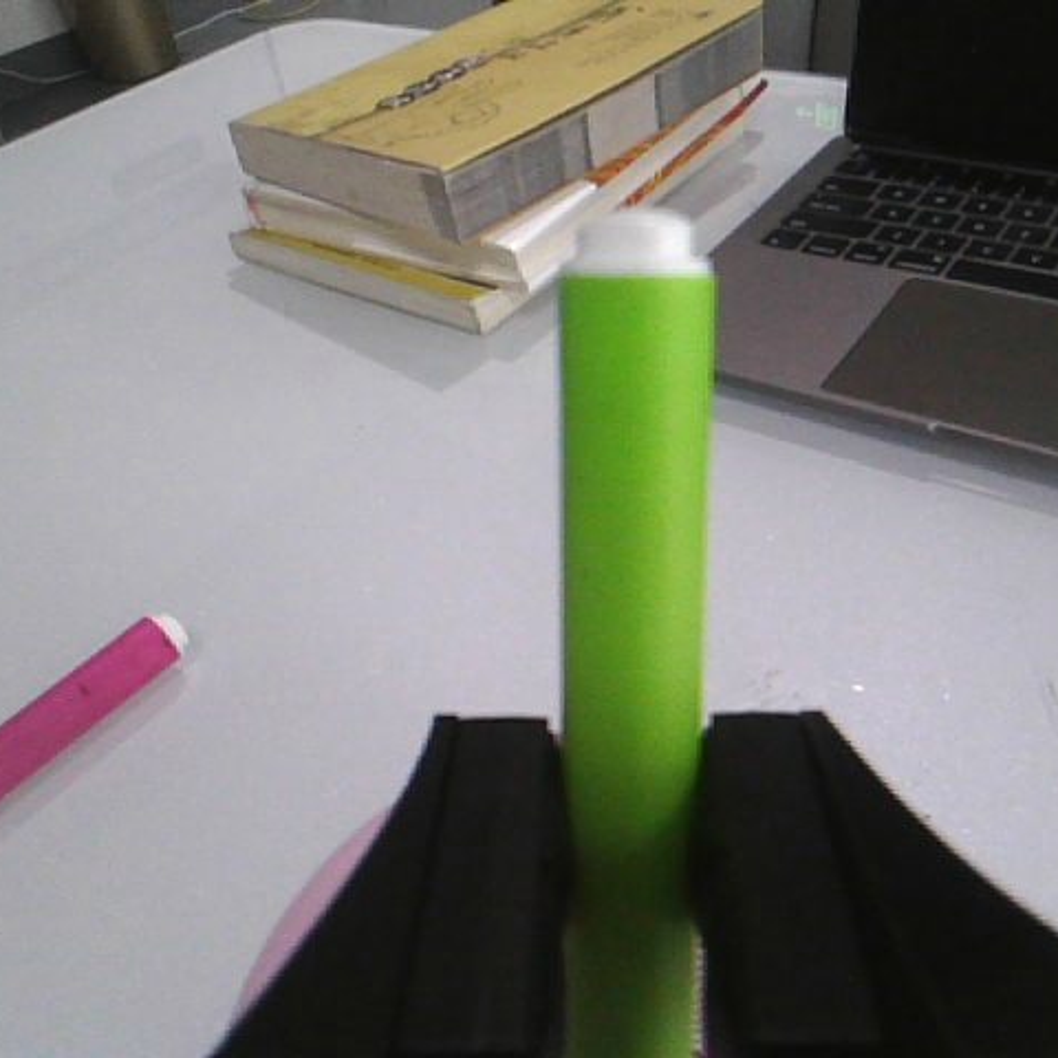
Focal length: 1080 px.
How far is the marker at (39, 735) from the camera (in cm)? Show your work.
Real span ≈ 1.5 cm
Edges: (20, 710), (55, 755)
Span in the image = √((55 - 20)² + (755 - 710)²) = 57 px
Depth = focal length × real span / span in the image = 1080 × 1.5 / 57 = 28.4 cm
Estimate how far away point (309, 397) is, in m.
0.43
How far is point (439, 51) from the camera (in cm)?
52.8
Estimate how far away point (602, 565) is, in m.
0.10
